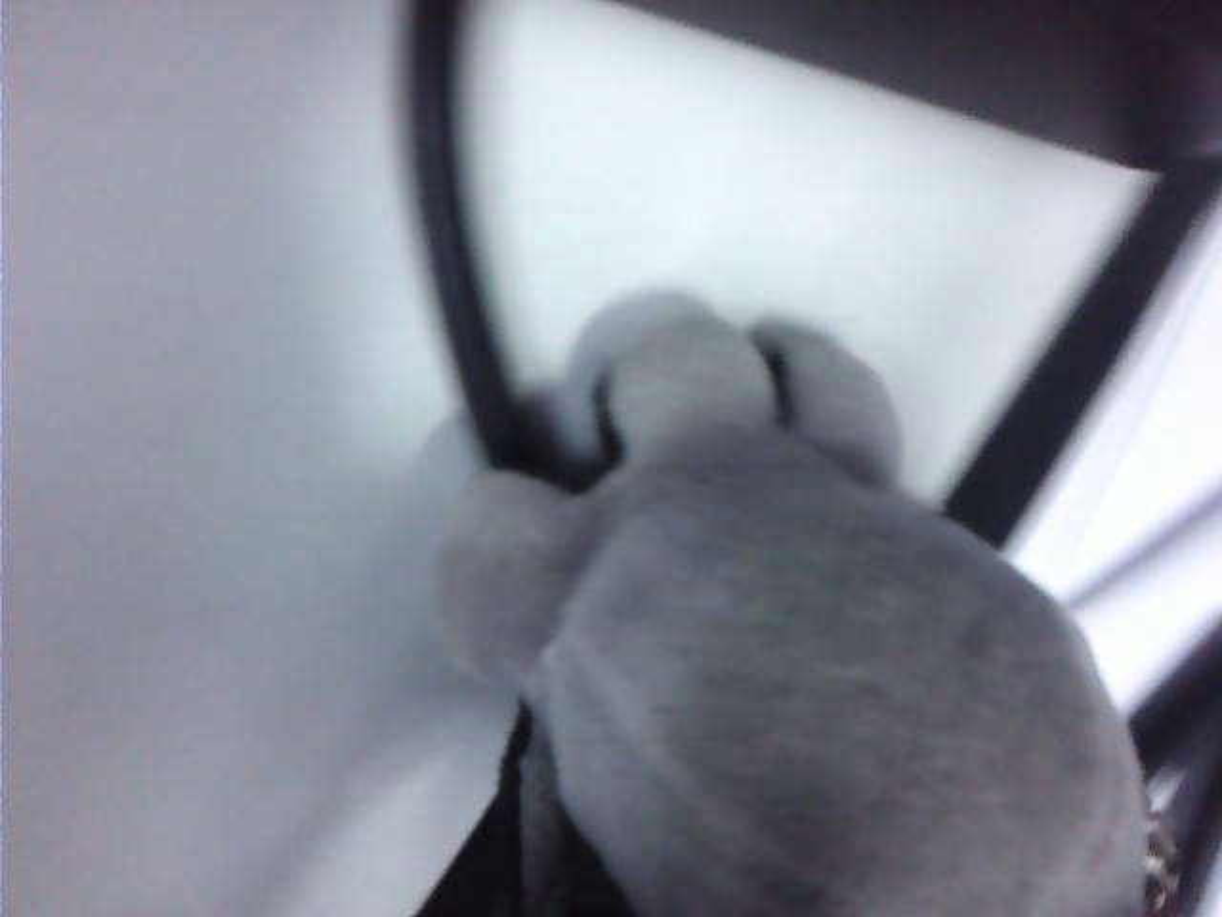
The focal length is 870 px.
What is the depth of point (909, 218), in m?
0.118
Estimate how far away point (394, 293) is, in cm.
10.5
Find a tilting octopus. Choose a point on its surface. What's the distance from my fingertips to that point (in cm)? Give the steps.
Where the fingertips would meet: at (540, 794), depth ≈ 9.6 cm
Tilting octopus: at (802, 669), depth ≈ 7.1 cm
Forward = object depth - fingertip depth = 7.1 - 9.6 = -2.5 cm
Right of the fingertips ≈ 2.4 cm
Down from the fingertips ≈ -2.0 cm
Distance = √(forward² + right² + down²) = √((-2.5)² + 2.4² + (-2.0)²) = 4.0 cm
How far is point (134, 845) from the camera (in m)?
0.110
